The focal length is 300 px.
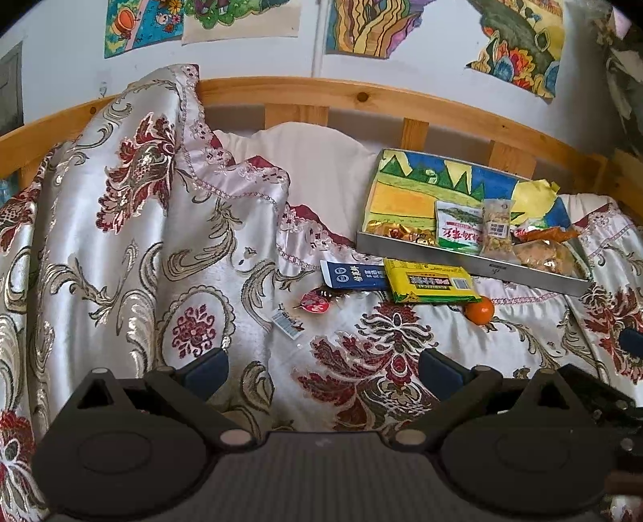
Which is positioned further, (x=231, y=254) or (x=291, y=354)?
(x=231, y=254)

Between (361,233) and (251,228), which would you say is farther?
(361,233)

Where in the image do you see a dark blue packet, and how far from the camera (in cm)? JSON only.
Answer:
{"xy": [354, 275], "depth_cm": 30.8}

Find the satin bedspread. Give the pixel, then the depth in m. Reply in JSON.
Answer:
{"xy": [121, 241], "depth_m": 0.213}

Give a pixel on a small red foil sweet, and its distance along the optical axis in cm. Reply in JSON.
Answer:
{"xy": [316, 302], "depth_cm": 27.8}

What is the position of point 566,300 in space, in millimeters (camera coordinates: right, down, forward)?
(335, 29, 310)

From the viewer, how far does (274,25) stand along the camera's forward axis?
42.0cm

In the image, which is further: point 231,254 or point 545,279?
point 545,279

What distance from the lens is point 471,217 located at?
41.3cm

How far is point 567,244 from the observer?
0.33m

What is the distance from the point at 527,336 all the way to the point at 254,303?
28.5 centimetres

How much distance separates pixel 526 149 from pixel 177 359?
2.187 ft

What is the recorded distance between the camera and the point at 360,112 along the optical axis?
0.48 meters

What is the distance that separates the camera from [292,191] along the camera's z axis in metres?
0.41

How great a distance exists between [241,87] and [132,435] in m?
0.57

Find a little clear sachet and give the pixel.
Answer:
(287, 323)

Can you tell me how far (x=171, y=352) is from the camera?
0.612ft

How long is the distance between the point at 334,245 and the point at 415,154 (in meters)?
0.26

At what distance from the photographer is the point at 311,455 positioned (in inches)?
2.04

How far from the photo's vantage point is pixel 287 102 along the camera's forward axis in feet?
1.55

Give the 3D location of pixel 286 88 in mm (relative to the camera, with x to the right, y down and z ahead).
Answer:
(-67, -343, 455)
